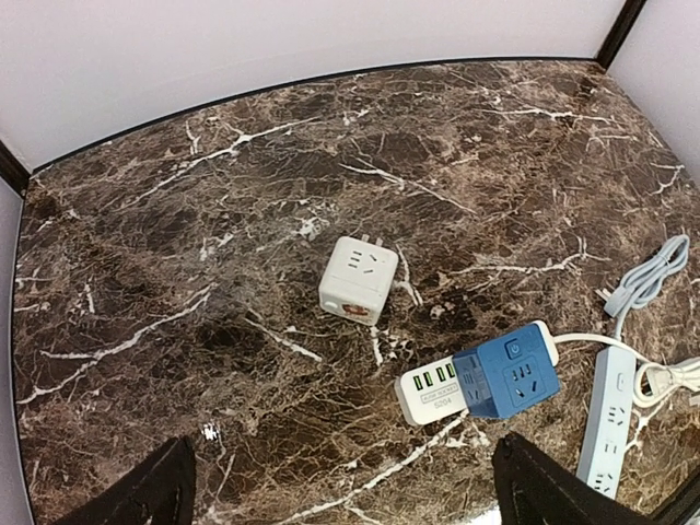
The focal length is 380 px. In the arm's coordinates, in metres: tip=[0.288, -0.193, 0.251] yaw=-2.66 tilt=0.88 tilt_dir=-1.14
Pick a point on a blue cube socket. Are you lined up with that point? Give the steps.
Blue cube socket: pixel (506, 374)
Going straight down, the gripper lands at: (335, 445)
Gap right in the picture: about 0.124 m
Gap up in the picture: about 0.043 m
Picture right, in the arm's axes = (cos(yaw), sin(yaw)) = (cos(-2.66), sin(-2.66)) = (-0.886, -0.463)
Picture up, in the arm's axes = (-sin(yaw), cos(yaw)) = (0.463, -0.886)
Move = gap right * picture right + gap up * picture up = 0.124 * (-0.886, -0.463) + 0.043 * (0.463, -0.886) = (-0.090, -0.096) m
Target = tip + move = (0.288, -0.193) + (-0.090, -0.096) = (0.198, -0.289) m
Distance to move = sqrt((-0.090)^2 + (-0.096)^2) = 0.132 m
Lined up (within 0.02 m)? 0.132 >= 0.02, so no
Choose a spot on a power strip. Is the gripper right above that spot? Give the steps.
Power strip: pixel (602, 458)
Going straight down, the gripper lands at: (335, 445)
Gap right in the picture: about 0.260 m
Gap up in the picture: about -0.047 m
Picture right, in the arm's axes = (cos(yaw), sin(yaw)) = (cos(-2.66), sin(-2.66)) = (-0.886, -0.463)
Picture up, in the arm's axes = (-sin(yaw), cos(yaw)) = (0.463, -0.886)
Move = gap right * picture right + gap up * picture up = 0.260 * (-0.886, -0.463) + (-0.047) * (0.463, -0.886) = (-0.252, -0.079) m
Target = tip + move = (0.288, -0.193) + (-0.252, -0.079) = (0.036, -0.272) m
Distance to move = sqrt((-0.252)^2 + (-0.079)^2) = 0.264 m
Lined up (within 0.02 m)? 0.264 >= 0.02, so no
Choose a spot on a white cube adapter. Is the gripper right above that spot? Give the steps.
White cube adapter: pixel (358, 276)
Going straight down, the gripper lands at: (335, 445)
Gap right in the picture: about 0.020 m
Gap up in the picture: about 0.138 m
Picture right, in the arm's axes = (cos(yaw), sin(yaw)) = (cos(-2.66), sin(-2.66)) = (-0.886, -0.463)
Picture up, in the arm's axes = (-sin(yaw), cos(yaw)) = (0.463, -0.886)
Move = gap right * picture right + gap up * picture up = 0.020 * (-0.886, -0.463) + 0.138 * (0.463, -0.886) = (0.046, -0.132) m
Target = tip + move = (0.288, -0.193) + (0.046, -0.132) = (0.334, -0.325) m
Distance to move = sqrt(0.046^2 + (-0.132)^2) = 0.140 m
Lined up (within 0.02 m)? 0.140 >= 0.02, so no
